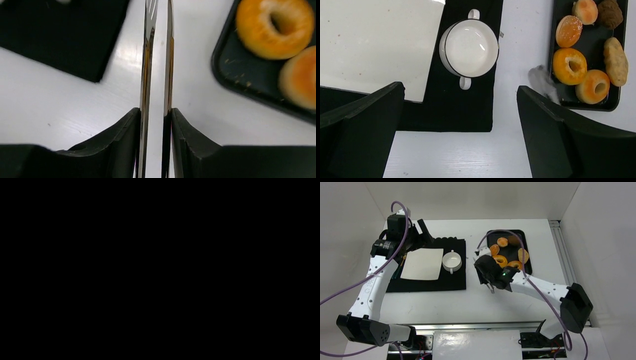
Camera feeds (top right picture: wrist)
The distance between the lens and the square white plate at column 369, row 22 is 0.374 meters.
The depth of the white two-handled bowl at column 469, row 47 is 0.427 meters.
The white two-handled bowl at column 469, row 47 measures 0.111 meters across.
